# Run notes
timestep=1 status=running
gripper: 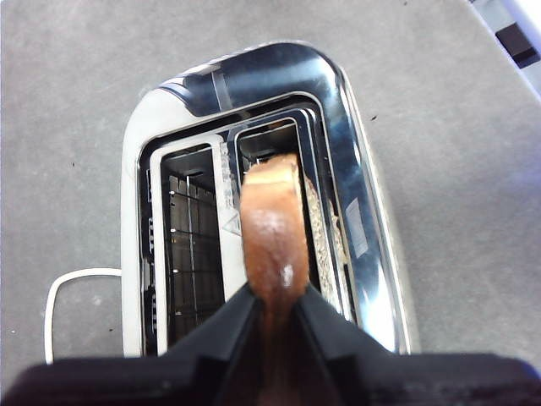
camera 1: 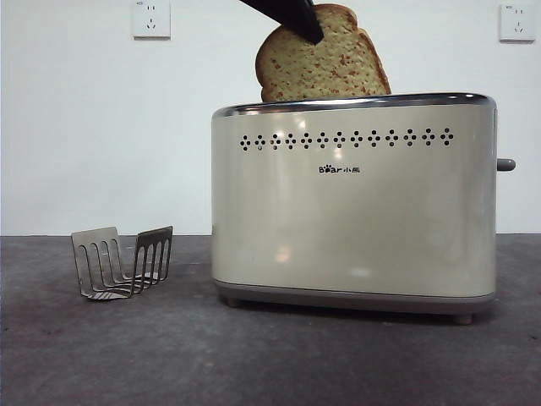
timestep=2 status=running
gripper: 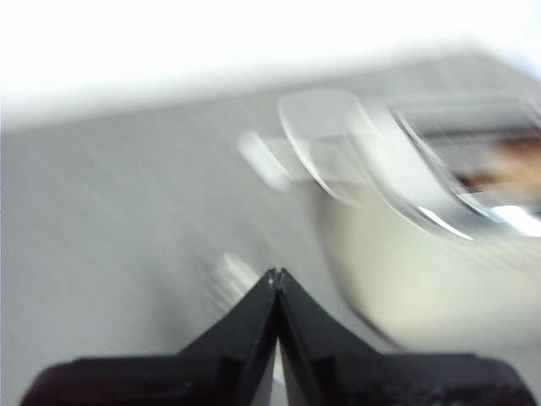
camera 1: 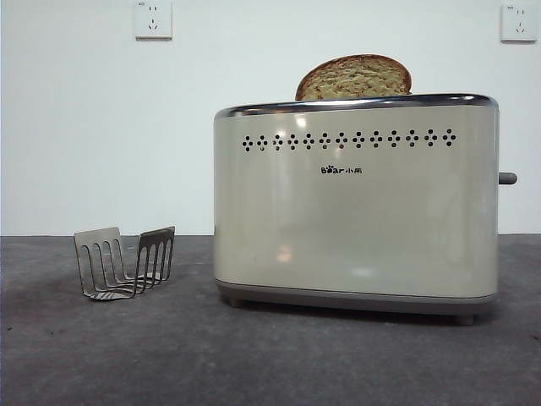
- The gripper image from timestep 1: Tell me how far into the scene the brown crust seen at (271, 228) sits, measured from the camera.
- 10.2 cm.
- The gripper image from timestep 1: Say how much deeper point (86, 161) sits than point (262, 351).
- 40.3 cm.
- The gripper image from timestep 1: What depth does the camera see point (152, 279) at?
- 22.9 cm.
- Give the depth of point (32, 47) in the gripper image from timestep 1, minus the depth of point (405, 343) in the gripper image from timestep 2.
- 19.4 cm.
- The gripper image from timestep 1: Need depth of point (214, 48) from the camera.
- 47.0 cm.
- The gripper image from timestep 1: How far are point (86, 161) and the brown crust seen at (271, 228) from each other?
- 48.4 cm.
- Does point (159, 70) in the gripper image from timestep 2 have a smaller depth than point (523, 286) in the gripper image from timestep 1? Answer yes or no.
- No.
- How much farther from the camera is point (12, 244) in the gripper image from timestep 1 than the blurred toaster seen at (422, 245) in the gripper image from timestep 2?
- 22.7 cm.
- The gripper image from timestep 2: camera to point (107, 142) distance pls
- 57.8 cm.
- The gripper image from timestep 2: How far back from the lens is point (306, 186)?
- 55.1 cm.
